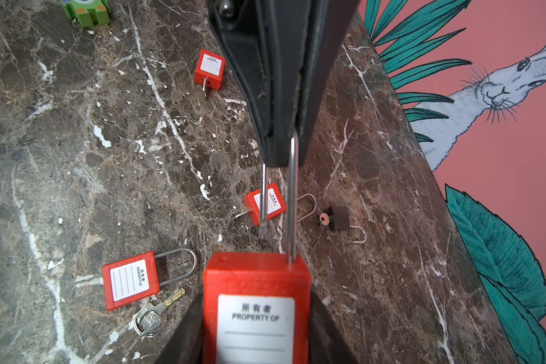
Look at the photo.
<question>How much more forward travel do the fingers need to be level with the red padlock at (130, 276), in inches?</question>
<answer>Approximately 3.5 in.</answer>
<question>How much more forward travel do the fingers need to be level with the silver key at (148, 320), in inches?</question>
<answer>Approximately 3.0 in.</answer>
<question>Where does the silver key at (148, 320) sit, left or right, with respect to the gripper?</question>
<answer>Pretty sure it's left.</answer>
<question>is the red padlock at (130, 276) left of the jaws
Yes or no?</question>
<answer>Yes.</answer>
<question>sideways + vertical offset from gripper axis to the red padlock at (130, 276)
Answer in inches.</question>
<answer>Move 4.6 in to the left and 3.5 in down.</answer>
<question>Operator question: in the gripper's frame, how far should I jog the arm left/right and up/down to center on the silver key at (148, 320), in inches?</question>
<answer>In the gripper's own frame, pointing the fingers straight at the silver key at (148, 320) calls for a shift of 4.1 in to the left and 5.2 in down.</answer>
